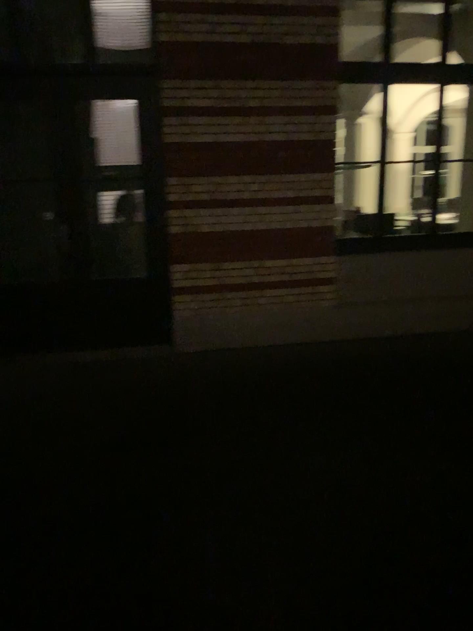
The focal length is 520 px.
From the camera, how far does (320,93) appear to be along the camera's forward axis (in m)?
4.57

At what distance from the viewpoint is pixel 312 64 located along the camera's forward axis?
14.8 feet

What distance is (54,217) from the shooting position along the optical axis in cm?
468

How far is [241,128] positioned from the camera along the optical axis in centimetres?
455

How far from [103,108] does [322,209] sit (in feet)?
7.01

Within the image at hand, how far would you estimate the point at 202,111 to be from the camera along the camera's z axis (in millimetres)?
4477

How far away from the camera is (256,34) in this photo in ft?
14.4

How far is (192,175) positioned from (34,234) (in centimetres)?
152

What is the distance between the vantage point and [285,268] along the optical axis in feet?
16.1

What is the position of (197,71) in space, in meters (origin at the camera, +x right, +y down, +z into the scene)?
(-0.32, -1.99, 4.39)

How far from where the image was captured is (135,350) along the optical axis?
4906 mm

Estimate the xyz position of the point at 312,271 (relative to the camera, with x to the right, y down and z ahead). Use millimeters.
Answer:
(734, -355, 4949)

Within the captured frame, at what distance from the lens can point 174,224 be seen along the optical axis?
4676 millimetres

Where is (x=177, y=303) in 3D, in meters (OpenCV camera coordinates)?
(-0.54, -0.05, 4.82)
